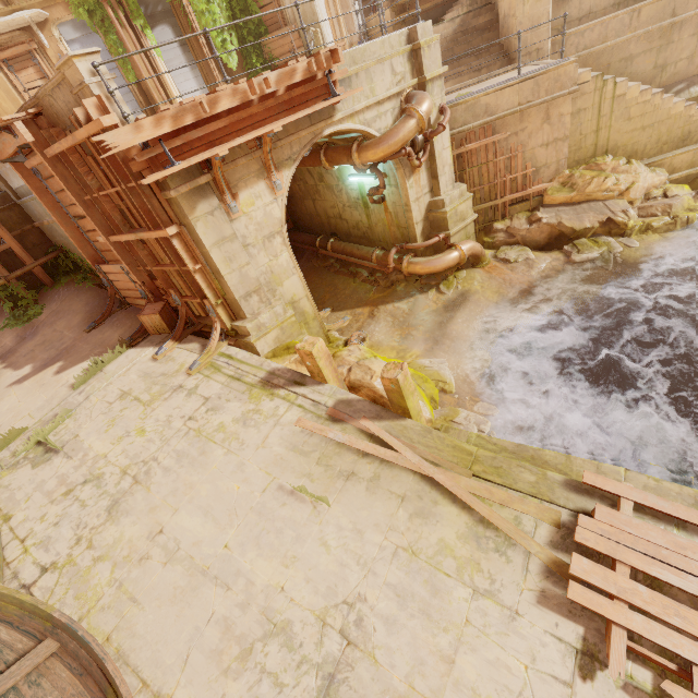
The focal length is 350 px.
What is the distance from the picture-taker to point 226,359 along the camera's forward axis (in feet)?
26.2

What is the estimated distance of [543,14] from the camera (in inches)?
414

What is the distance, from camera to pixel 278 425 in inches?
256

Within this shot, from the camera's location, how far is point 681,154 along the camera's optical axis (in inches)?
429

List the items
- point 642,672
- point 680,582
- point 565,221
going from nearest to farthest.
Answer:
point 642,672 → point 680,582 → point 565,221

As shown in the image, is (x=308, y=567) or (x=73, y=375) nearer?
(x=308, y=567)

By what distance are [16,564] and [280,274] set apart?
6949 millimetres

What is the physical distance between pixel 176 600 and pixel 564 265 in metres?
12.4

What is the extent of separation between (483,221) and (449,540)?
1057cm

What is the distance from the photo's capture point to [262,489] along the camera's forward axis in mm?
5699

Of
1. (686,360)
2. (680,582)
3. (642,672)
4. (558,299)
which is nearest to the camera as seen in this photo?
(642,672)

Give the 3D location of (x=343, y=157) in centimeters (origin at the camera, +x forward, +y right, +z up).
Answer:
(940, -16, 515)

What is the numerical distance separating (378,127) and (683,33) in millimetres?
11417

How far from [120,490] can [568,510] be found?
7.12 meters

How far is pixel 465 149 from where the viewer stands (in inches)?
410

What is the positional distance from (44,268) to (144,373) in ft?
23.0

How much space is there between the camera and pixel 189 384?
7641 mm

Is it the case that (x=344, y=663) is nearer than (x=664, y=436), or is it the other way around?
(x=344, y=663)

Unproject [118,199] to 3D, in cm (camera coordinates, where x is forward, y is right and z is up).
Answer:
(741, -490, 318)

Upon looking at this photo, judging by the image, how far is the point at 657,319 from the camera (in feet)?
29.0

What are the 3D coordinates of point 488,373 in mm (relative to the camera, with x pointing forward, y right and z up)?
(8688, 3461, -611)

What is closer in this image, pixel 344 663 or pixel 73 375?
pixel 344 663

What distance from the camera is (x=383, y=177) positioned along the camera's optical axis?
971cm
